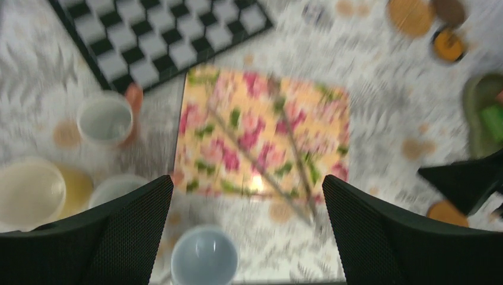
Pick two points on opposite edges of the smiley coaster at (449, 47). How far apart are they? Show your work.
Actual span ≈ 8.0 cm
Edges: (435, 32), (460, 59)
Span in the image = √((460 - 435)² + (59 - 32)²) = 37 px
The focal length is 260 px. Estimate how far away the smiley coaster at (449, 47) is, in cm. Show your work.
Distance = focal length × actual span / span in the image = 260 × 8.0 / 37 = 56.2 cm
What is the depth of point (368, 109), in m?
0.494
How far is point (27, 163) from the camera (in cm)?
29.5
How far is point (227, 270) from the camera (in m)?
0.333
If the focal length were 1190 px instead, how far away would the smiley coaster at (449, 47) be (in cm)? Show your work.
Distance = focal length × actual span / span in the image = 1190 × 8.0 / 37 = 257.3 cm
